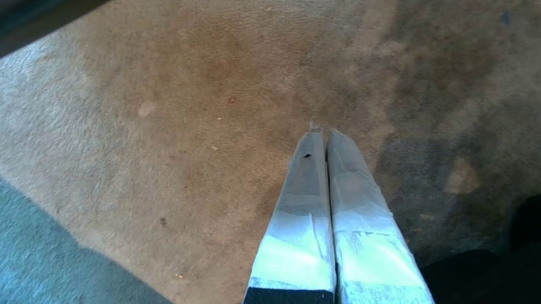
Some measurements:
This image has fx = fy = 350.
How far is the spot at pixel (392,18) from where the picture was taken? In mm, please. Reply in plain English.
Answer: The spot at pixel (392,18) lies at roughly 430 millimetres from the camera.
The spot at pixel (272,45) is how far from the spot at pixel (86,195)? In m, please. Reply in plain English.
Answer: The estimated distance from the spot at pixel (272,45) to the spot at pixel (86,195) is 0.348 metres.
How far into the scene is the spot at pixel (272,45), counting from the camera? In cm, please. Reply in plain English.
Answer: Looking through the camera, the spot at pixel (272,45) is about 45.3 centimetres away.
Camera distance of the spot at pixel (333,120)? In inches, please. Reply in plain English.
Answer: The spot at pixel (333,120) lies at roughly 18.4 inches from the camera.
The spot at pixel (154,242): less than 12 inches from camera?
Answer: No.
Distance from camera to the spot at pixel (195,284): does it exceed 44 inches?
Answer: No.
